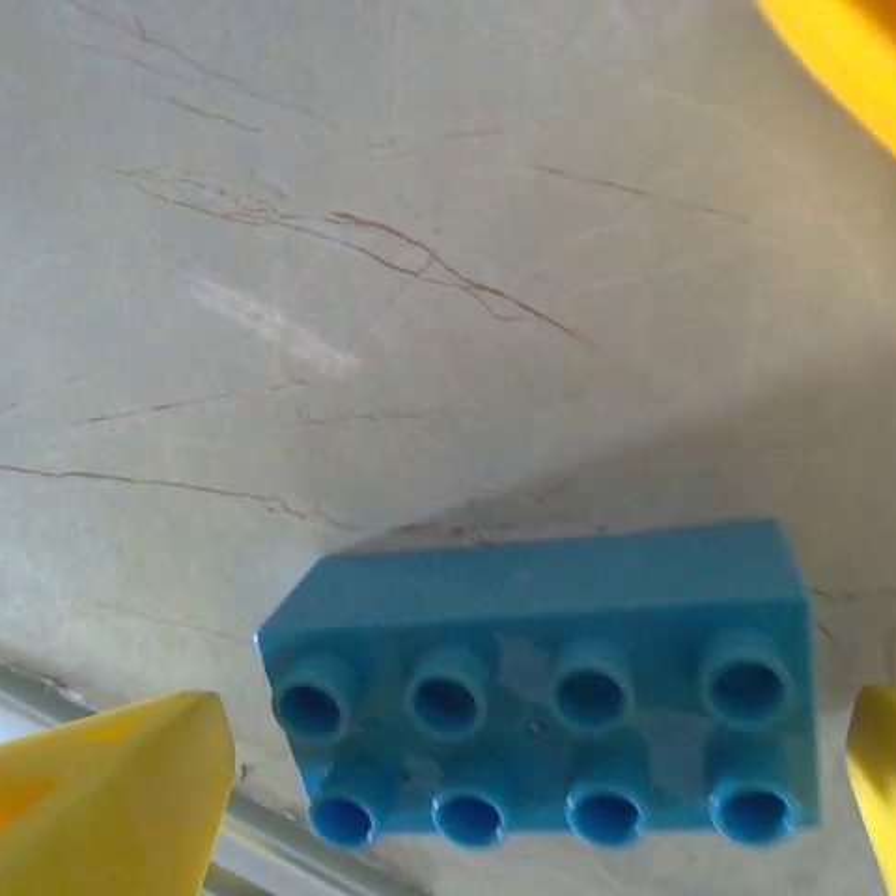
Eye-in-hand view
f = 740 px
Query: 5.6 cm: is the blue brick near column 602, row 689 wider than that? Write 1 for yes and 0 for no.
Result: 0
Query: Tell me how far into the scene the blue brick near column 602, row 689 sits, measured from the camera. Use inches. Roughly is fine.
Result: Around 3 in.
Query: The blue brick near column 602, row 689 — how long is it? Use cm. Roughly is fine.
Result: Around 6 cm.
